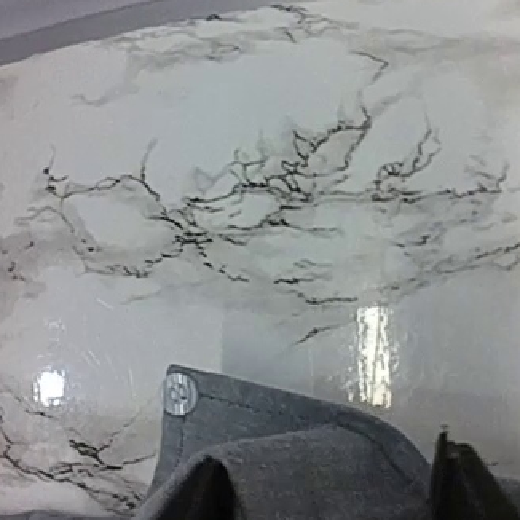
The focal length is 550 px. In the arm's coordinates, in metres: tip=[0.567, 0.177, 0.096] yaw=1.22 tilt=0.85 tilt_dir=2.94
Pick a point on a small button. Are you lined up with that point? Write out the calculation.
Small button: pixel (179, 386)
Spot straight below the gripper: (361, 455)
Gap right in the picture: about -0.056 m
Gap up in the picture: about 0.022 m
Picture right, in the arm's axes = (cos(yaw), sin(yaw)) = (cos(1.22), sin(1.22)) = (0.344, 0.939)
Picture up, in the arm's axes = (-sin(yaw), cos(yaw)) = (-0.939, 0.344)
Move = gap right * picture right + gap up * picture up = -0.056 * (0.344, 0.939) + 0.022 * (-0.939, 0.344) = (-0.040, -0.045) m
Target = tip + move = (0.567, 0.177) + (-0.040, -0.045) = (0.527, 0.132) m
Distance to move = sqrt((-0.040)^2 + (-0.045)^2) = 0.060 m
Lined up (within 0.02 m)? 0.060 >= 0.02, so no
